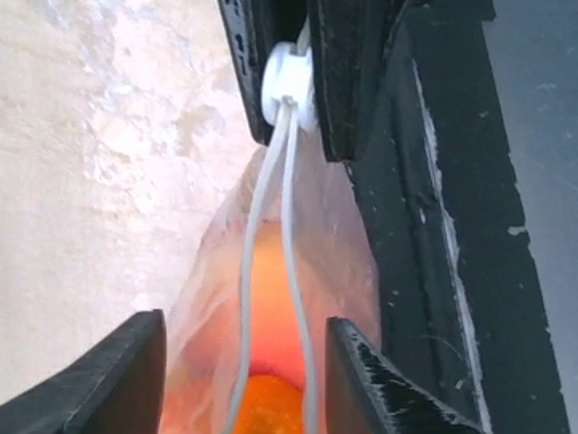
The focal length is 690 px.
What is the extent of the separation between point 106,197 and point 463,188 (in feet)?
0.71

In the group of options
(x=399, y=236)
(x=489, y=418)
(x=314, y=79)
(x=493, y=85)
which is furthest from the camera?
(x=493, y=85)

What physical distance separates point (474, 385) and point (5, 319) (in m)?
0.27

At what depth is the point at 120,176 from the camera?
1.367ft

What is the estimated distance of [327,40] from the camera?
4.62 inches

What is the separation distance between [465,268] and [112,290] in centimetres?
20.6

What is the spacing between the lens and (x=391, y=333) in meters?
0.40

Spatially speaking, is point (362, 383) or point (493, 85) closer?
point (362, 383)

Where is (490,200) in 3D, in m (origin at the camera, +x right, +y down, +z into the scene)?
(0.123, -0.010, 0.424)

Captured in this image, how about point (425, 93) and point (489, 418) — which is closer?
point (489, 418)

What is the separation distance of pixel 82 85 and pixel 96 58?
0.02 m

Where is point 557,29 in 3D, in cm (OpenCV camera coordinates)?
(18.0, -12.5, 46.3)

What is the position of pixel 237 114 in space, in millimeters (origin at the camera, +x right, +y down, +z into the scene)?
(-32, -64, 435)

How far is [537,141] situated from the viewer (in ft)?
1.44

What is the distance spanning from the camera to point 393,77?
1.457 feet

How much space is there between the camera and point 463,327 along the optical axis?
1.313 ft

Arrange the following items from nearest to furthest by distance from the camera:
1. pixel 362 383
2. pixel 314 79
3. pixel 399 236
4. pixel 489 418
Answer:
pixel 362 383 → pixel 314 79 → pixel 489 418 → pixel 399 236

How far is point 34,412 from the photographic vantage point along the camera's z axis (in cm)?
9.0

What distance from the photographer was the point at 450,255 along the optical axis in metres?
0.41

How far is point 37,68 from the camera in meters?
0.43

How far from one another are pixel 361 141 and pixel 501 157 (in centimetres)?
32.0

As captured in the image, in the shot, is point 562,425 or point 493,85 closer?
point 562,425

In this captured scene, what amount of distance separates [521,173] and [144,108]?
0.781ft
